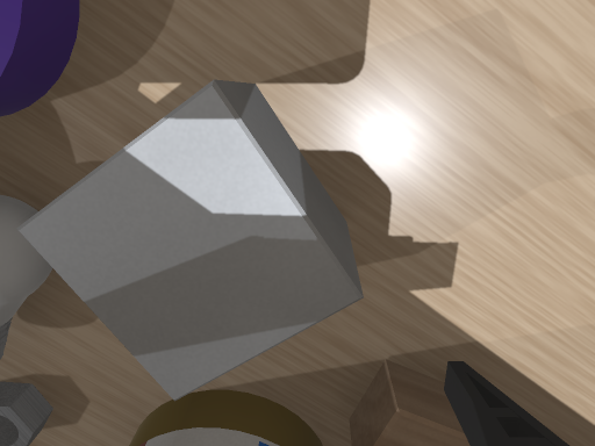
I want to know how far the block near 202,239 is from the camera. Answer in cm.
The block near 202,239 sits about 6.4 cm away.

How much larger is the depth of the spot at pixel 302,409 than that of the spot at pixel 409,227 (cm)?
My estimate is 2.1 cm.

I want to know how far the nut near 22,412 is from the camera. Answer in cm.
12.2 cm from the camera.

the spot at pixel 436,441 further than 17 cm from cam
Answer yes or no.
No.

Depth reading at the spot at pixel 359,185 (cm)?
The camera is 10.3 cm from the spot at pixel 359,185.

